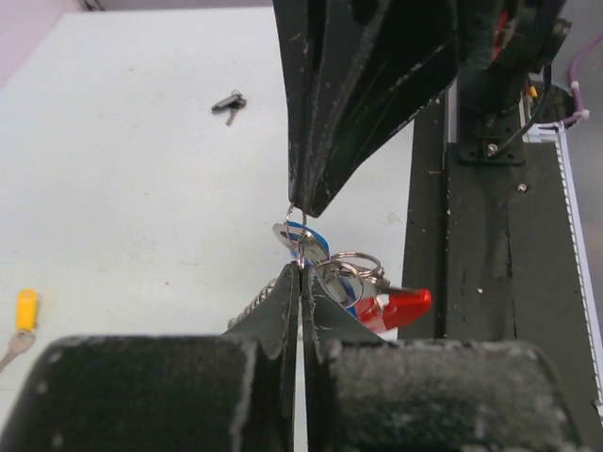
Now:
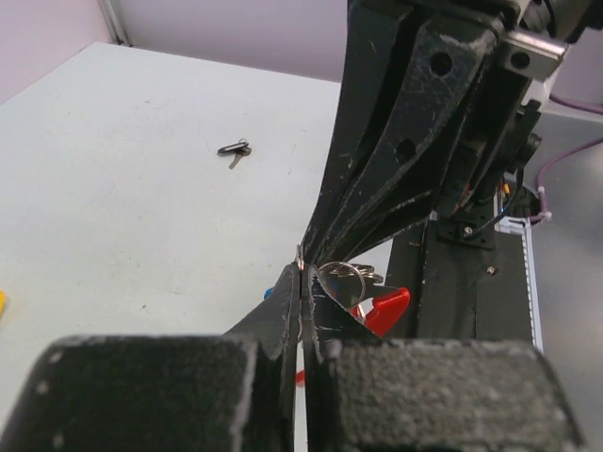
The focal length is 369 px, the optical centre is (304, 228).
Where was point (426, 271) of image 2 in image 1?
[450, 200]
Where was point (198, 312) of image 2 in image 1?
[219, 280]
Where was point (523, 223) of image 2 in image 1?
[556, 128]
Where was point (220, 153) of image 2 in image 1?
[215, 110]
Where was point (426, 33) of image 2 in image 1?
moved
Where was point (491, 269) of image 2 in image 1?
[522, 187]
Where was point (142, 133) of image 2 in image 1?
[132, 105]
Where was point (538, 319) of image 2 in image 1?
[580, 234]
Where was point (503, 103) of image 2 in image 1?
moved
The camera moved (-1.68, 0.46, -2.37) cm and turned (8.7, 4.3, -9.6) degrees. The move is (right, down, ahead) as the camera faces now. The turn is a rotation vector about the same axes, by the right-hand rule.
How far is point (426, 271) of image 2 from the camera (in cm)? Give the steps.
Same point in image 1: (450, 200)
Lens distortion: small
Without the rotation = (450, 200) rotated by (-8.7, -4.3, 9.6) degrees = (417, 278)
Shift in x = 417 - 426 = -9 px, too small to triangulate
Estimated depth: about 43.2 cm
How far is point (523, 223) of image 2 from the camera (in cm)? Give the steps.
Same point in image 1: (556, 128)
Lens distortion: small
Without the rotation = (556, 128) rotated by (-8.7, -4.3, 9.6) degrees = (520, 227)
Shift in y = 227 - 223 = 4 px, too small to triangulate
Estimated depth: about 48.1 cm
